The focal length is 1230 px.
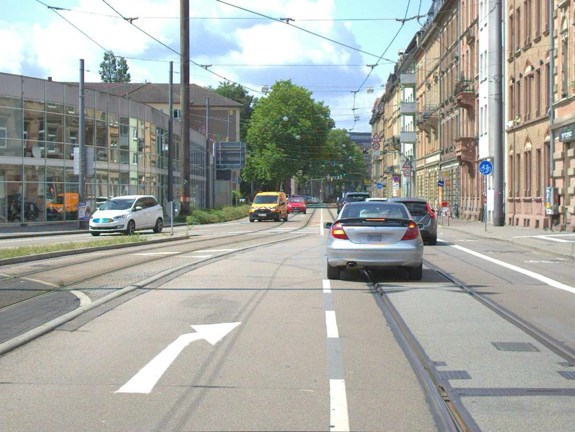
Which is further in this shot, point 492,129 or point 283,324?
point 492,129

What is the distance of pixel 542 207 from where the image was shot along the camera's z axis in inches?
2091

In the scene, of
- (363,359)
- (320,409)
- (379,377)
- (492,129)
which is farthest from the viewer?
(492,129)

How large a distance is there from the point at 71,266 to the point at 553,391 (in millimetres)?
17590

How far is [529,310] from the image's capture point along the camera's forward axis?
55.4ft

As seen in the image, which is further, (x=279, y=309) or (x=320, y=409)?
(x=279, y=309)

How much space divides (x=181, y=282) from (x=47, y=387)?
1176cm

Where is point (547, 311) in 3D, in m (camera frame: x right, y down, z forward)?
(3.57, 1.30, 16.97)

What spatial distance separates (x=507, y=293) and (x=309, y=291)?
125 inches

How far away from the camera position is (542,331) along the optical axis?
14457mm

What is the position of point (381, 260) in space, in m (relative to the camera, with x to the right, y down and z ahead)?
(1.59, 0.75, 20.90)

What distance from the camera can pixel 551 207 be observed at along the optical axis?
5100 centimetres

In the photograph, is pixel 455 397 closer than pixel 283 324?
Yes

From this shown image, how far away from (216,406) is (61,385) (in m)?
1.49

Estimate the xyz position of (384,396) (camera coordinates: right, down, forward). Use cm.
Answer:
(77, 141, 976)

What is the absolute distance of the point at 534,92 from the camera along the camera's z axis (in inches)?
2186

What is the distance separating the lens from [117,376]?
10495 millimetres

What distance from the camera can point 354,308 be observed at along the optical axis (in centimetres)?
1716

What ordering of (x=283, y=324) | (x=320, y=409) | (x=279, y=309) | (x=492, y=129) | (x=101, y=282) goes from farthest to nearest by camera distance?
1. (x=492, y=129)
2. (x=101, y=282)
3. (x=279, y=309)
4. (x=283, y=324)
5. (x=320, y=409)

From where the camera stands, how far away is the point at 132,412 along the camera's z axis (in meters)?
8.85

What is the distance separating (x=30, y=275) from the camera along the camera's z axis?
2349cm

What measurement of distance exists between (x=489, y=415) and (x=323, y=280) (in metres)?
13.6

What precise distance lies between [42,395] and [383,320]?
22.2 feet
